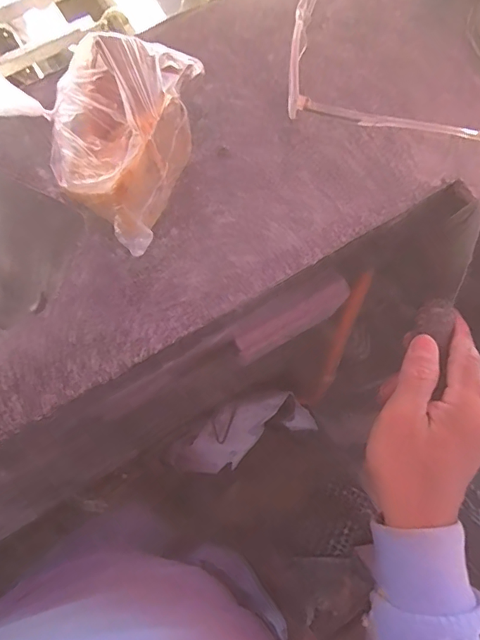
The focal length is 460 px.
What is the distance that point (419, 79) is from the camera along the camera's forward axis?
0.350m

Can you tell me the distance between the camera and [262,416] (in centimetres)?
120.5

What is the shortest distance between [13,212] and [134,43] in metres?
0.172

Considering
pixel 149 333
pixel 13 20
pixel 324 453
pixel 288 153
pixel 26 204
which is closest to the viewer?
pixel 26 204

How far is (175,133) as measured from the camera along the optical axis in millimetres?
278

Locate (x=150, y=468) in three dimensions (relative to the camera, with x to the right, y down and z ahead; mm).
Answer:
(-259, 431, 1313)

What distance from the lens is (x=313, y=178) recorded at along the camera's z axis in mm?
324

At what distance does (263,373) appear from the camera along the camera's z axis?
1.256 metres

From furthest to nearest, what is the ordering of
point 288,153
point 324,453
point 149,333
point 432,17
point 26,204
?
point 324,453 > point 432,17 > point 288,153 > point 149,333 > point 26,204

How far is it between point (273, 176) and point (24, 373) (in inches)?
8.33

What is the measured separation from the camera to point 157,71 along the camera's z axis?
267 millimetres

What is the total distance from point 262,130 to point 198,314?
5.75 inches

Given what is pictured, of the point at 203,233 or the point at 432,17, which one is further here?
the point at 432,17

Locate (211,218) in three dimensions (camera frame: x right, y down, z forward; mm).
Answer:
(-19, -69, 313)

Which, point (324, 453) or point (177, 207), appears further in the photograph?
point (324, 453)

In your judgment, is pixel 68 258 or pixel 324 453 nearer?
pixel 68 258

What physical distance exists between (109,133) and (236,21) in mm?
167

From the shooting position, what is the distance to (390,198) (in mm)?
320

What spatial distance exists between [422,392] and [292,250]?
0.124 m

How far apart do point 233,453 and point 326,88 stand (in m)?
1.000

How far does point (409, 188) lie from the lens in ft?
1.054

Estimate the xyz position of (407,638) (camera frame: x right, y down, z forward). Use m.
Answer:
(0.097, 0.183, 0.257)

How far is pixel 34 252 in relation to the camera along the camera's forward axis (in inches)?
6.72
